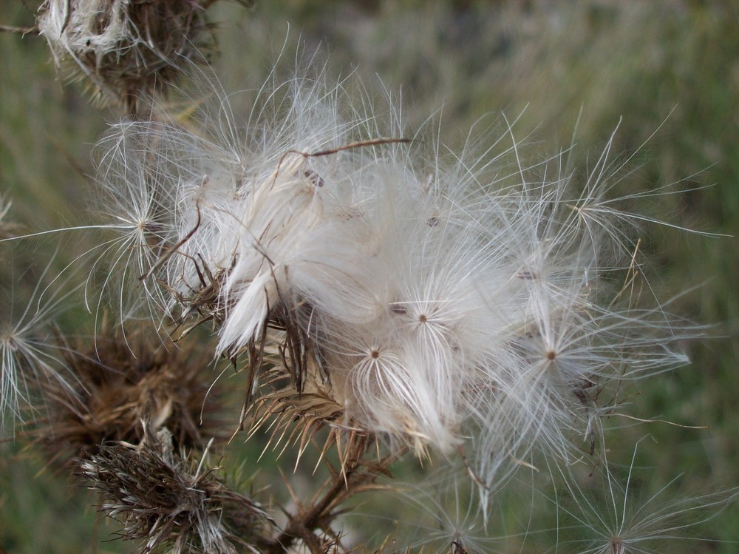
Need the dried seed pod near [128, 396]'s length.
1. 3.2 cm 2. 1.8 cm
1
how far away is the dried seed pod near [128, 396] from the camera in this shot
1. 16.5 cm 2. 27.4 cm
1
